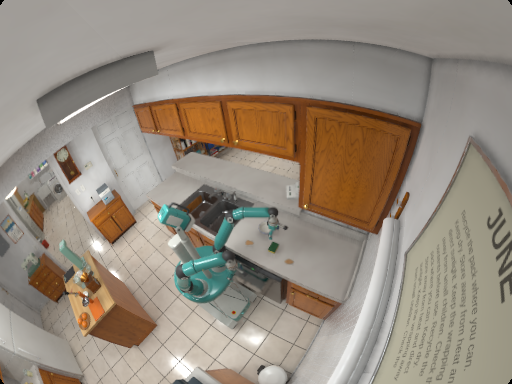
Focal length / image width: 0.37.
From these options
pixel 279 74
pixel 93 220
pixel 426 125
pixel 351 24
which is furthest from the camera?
pixel 93 220

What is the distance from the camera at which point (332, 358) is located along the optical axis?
60.9 centimetres

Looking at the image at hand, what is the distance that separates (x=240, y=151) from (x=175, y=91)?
3.56 meters

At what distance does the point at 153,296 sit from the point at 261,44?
2.94 m

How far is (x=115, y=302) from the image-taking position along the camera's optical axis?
1228mm

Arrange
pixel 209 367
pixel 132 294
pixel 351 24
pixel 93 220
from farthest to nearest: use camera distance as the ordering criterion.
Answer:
1. pixel 93 220
2. pixel 132 294
3. pixel 209 367
4. pixel 351 24

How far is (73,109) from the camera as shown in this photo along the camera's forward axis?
0.787 feet

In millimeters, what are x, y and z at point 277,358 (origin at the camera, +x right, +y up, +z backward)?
(226, -1749, -1460)

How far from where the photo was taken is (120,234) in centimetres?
294.9

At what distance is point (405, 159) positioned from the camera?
70.2 centimetres

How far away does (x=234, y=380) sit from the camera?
3.410 ft

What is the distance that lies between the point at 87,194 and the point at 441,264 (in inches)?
158.29

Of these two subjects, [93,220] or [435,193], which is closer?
[435,193]

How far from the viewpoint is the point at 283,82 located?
2.798 ft

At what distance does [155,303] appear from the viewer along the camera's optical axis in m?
2.01

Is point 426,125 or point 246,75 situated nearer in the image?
point 426,125

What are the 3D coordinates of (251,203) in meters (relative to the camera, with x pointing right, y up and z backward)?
(-0.048, -0.123, -2.045)

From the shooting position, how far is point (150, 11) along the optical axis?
0.11 meters

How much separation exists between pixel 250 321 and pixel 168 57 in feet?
7.89

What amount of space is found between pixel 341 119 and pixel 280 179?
1.35 meters

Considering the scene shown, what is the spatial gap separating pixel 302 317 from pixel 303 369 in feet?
2.55

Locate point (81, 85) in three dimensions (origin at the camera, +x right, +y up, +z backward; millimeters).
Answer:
(-366, 223, -234)

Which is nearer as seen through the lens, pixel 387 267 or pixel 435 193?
pixel 435 193
